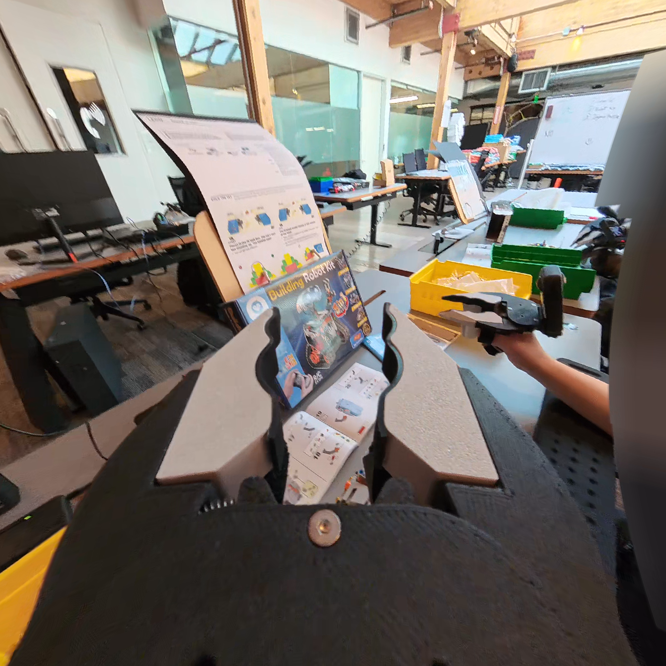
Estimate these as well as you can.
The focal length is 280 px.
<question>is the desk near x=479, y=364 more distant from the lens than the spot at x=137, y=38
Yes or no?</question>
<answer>no</answer>
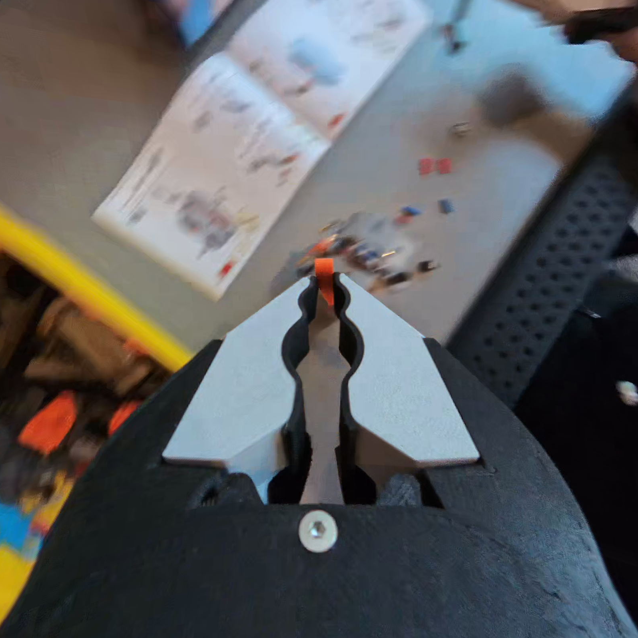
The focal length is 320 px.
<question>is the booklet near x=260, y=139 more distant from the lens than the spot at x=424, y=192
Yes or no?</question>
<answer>no</answer>
